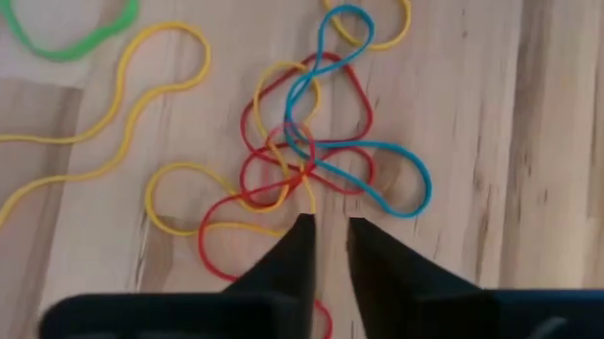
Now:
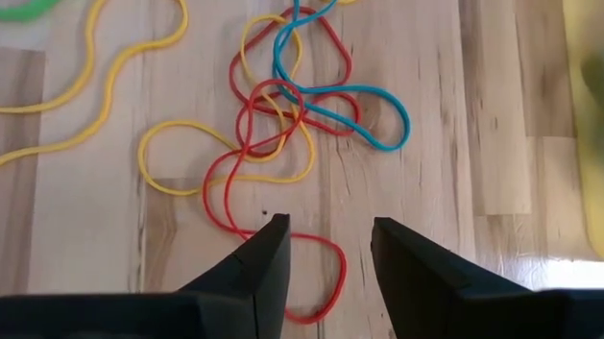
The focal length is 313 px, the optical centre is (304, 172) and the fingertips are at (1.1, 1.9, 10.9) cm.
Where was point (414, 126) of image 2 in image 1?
[437, 192]
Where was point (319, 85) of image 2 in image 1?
[333, 138]
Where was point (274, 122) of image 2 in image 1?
[280, 174]
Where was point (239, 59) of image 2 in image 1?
[252, 106]
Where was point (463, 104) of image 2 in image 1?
[504, 171]
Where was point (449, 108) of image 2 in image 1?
[486, 174]
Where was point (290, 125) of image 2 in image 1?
[294, 176]
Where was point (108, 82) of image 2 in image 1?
[130, 120]
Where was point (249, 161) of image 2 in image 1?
[248, 210]
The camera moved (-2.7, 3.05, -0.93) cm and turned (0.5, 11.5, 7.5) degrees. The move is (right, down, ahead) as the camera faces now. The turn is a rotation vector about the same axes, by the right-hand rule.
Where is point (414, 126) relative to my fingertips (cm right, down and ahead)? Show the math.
Match in image 1: (437, 192)
Lens distortion: small
Without the rotation = (437, 192) rotated by (-0.5, -11.5, -7.5) degrees = (370, 181)
Parallax in y = 181 - 126 = 55 px
Pixels from centre = 181 - 172 = 9 px
Depth = (focal length · move down - pixels from centre · move ahead) / parallax = (313 · 3.05 - 9 · (-0.93)) / 55 = (954.65 - (-8.37)) / 55 = 963.02 / 55 = 17.5 cm
Right of the camera = (x - centre x) · depth / focal length = (414 - 304) · 17.5 / 313 = 6.2 cm
Down from the camera = (y - centre y) · depth / focal length = (126 - 172) · 17.5 / 313 = -2.6 cm
Offset = (right, down, depth) - fingertips = (6.2, -2.6, 17.5) - (1.1, 1.9, 10.9) = (5.1, -4.5, 6.6) cm
Is that point where the fingertips would close? no
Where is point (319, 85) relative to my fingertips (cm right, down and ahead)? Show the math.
Match in image 1: (333, 138)
Lens distortion: small
Without the rotation = (333, 138) rotated by (-0.5, -11.5, -7.5) degrees = (266, 141)
Parallax in y = 141 - 85 = 56 px
Pixels from centre = 141 - 172 = -31 px
Depth = (focal length · move down - pixels from centre · move ahead) / parallax = (313 · 3.05 - (-31) · (-0.93)) / 56 = (954.65 - 28.83) / 56 = 925.82 / 56 = 16.5 cm
Right of the camera = (x - centre x) · depth / focal length = (319 - 304) · 16.5 / 313 = 0.8 cm
Down from the camera = (y - centre y) · depth / focal length = (85 - 172) · 16.5 / 313 = -4.6 cm
Offset = (right, down, depth) - fingertips = (0.8, -4.6, 16.5) - (1.1, 1.9, 10.9) = (-0.3, -6.5, 5.6) cm
Is that point where the fingertips would close? no
